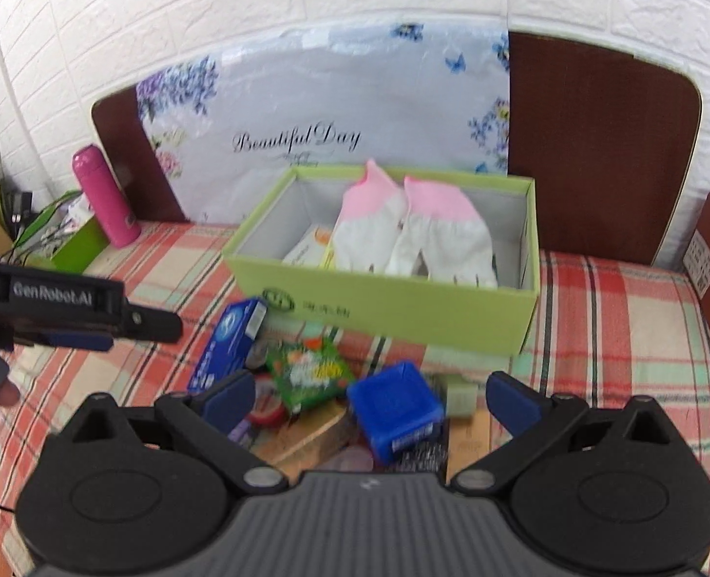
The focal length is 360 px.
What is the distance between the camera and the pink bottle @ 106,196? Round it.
approx. 20 inches
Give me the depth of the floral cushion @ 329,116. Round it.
approx. 14 inches
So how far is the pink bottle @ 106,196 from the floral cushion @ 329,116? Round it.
approx. 17 inches
